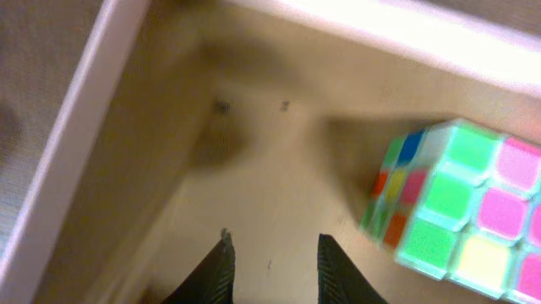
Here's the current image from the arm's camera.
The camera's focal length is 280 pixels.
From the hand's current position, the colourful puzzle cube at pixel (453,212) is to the right.
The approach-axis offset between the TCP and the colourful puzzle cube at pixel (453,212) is 0.01 m.
